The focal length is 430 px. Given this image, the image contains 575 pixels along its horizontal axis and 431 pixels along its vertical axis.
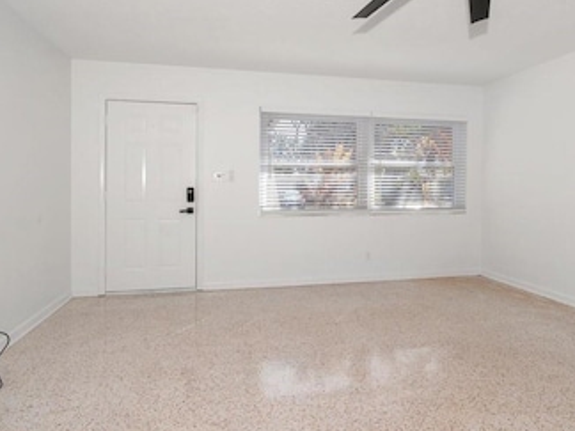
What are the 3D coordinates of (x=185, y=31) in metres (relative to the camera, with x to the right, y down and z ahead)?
(-0.83, -1.57, 3.66)

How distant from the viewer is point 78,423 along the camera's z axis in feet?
7.34

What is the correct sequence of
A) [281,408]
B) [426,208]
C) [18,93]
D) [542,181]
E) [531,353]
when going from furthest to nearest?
1. [426,208]
2. [542,181]
3. [18,93]
4. [531,353]
5. [281,408]

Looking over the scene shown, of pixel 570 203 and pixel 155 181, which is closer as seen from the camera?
pixel 570 203

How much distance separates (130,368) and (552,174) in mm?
4223

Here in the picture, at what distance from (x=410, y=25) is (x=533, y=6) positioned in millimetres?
899

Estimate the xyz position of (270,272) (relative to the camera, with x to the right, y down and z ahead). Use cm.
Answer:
(-16, 65, 504)

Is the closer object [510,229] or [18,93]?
[18,93]

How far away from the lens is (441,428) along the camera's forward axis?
80.3 inches

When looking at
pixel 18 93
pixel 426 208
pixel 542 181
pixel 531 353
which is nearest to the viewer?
pixel 531 353

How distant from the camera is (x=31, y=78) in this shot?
3706 mm

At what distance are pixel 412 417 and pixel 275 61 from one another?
3.58 metres

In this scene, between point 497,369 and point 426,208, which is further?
point 426,208

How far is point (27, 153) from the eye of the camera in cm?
365

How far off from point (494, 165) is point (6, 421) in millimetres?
5146

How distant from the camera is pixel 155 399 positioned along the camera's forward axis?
8.03ft

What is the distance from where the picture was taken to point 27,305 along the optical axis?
12.2 ft

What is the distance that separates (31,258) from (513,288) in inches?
191

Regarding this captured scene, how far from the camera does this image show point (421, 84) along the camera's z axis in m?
5.20

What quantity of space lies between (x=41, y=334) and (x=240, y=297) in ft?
5.80

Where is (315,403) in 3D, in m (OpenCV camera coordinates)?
(0.17, 1.00, 2.32)

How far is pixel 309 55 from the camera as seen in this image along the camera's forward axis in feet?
13.8

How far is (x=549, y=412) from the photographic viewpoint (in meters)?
2.13
